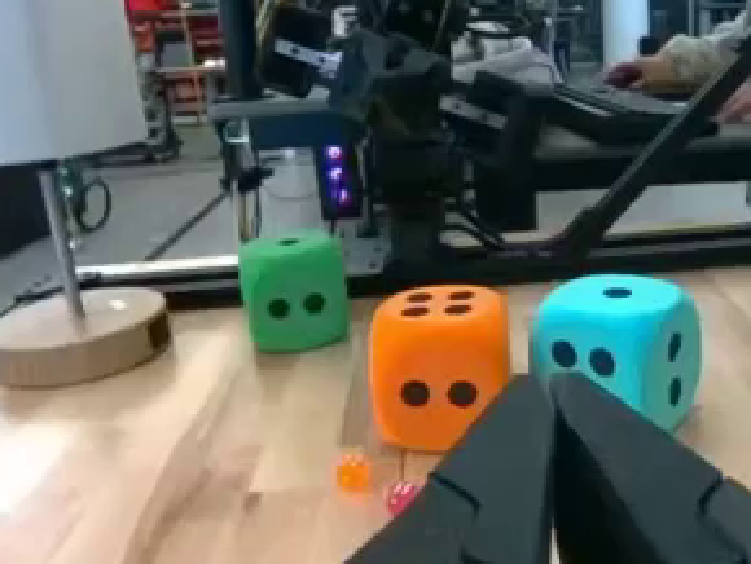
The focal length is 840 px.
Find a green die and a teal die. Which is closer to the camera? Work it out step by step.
Green die: pixel (291, 265), depth: about 64.8 cm
Teal die: pixel (617, 327), depth: about 46.8 cm
Compare the depths: 46.8 < 64.8
Answer: teal die
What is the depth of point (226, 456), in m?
0.507
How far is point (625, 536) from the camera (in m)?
0.069
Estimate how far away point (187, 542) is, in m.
0.427
